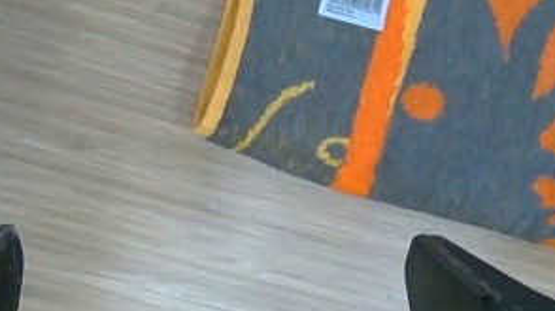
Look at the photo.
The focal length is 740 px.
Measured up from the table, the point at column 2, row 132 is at 0.0cm.
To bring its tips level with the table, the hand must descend 18.4cm.
